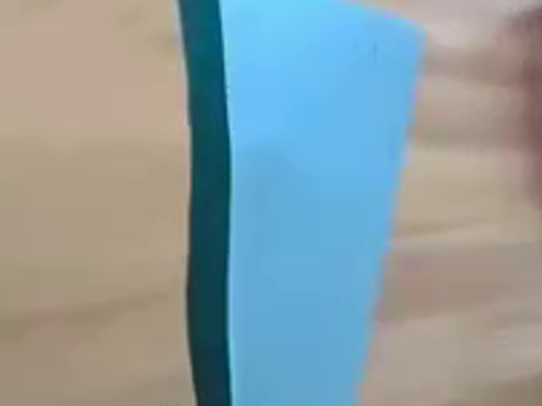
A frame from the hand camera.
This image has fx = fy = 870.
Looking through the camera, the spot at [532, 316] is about 53.7 centimeters away.
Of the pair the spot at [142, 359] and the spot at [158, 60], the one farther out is the spot at [158, 60].
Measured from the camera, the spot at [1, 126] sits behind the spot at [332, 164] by 17.9 centimeters.
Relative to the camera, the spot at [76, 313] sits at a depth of 29.4 centimeters.
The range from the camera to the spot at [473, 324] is 48.3 centimeters.
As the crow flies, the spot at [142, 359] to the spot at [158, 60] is 12.9 centimeters.
